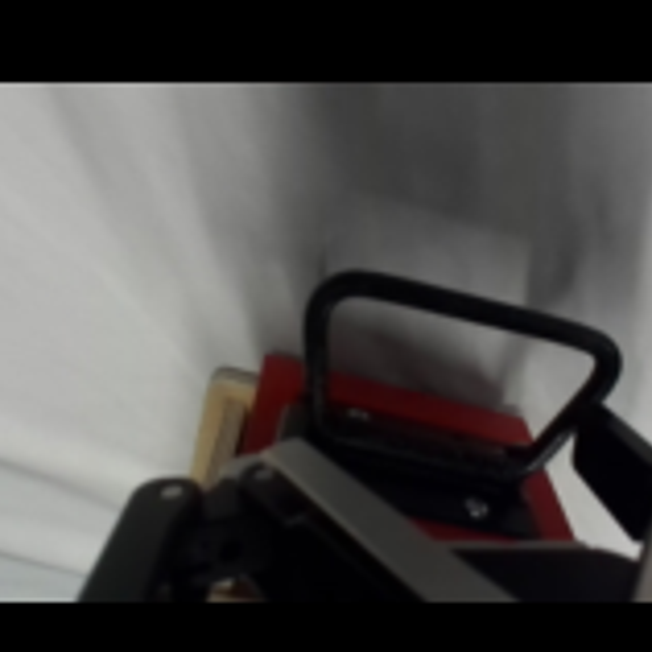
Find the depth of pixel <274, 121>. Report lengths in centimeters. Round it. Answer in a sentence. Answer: In camera coordinates, pixel <274, 121> has a depth of 17 cm.
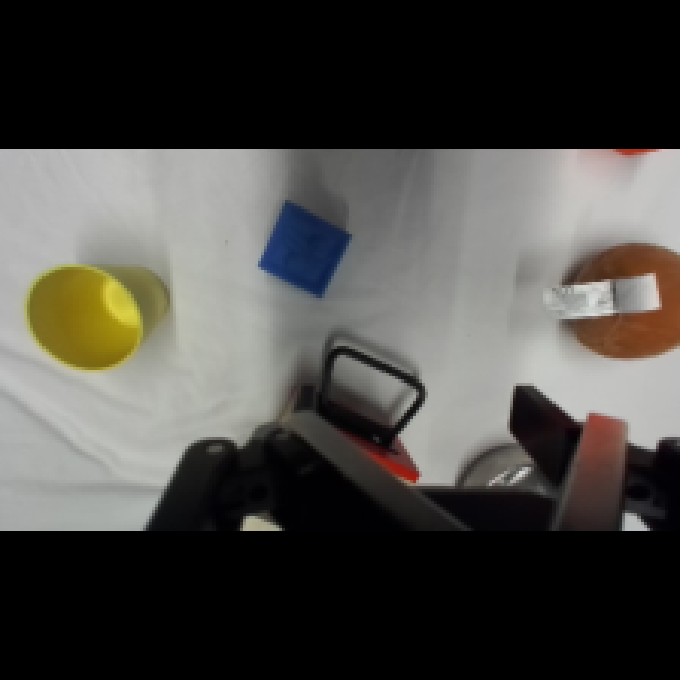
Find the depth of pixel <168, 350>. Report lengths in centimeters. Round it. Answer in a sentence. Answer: In camera coordinates, pixel <168, 350> has a depth of 36 cm.
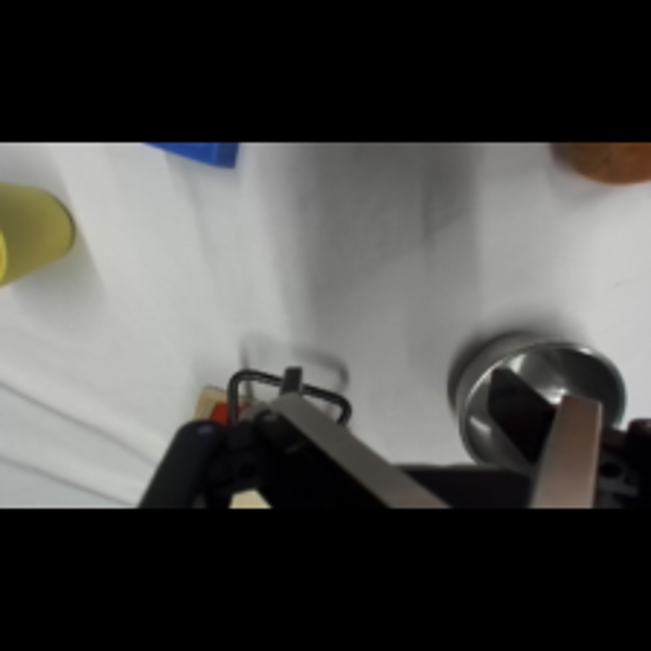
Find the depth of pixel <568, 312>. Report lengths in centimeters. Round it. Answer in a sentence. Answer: In camera coordinates, pixel <568, 312> has a depth of 31 cm.
